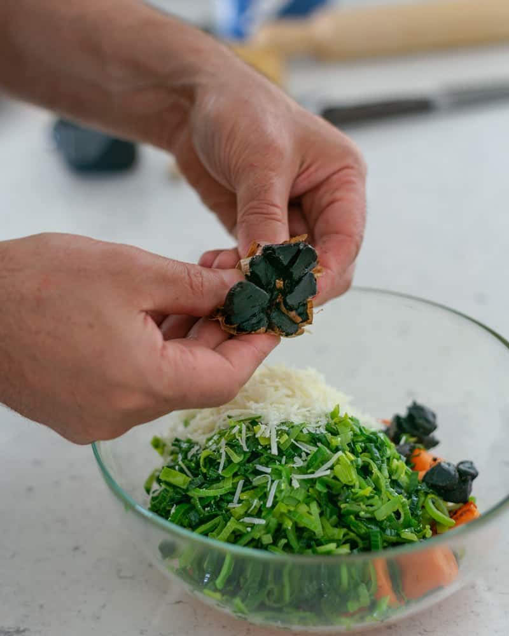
### How long would the pile of ingredients be if I held it up to a ruler?
Approx. 0.172 metres

### For this image, determine the depth of the pile of ingredients.
Approx. 0.578 metres

### What is the direct line distance between the pile of ingredients at (310, 489) and the moist green herb at (296, 488)?
Approx. 0.008 metres

